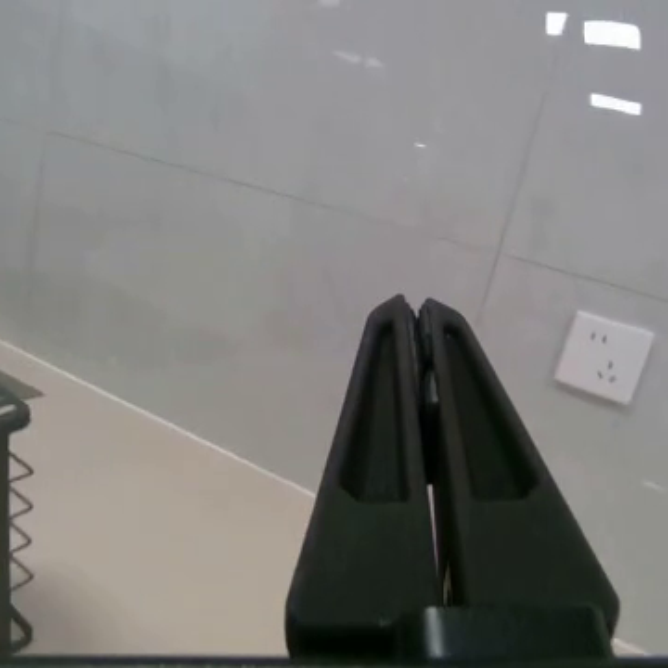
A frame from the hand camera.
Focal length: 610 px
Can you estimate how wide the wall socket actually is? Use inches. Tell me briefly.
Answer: The wall socket measures 3.6 in across.
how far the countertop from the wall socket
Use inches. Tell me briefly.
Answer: The Euclidean distance from the countertop to the wall socket measures 20.3 in.
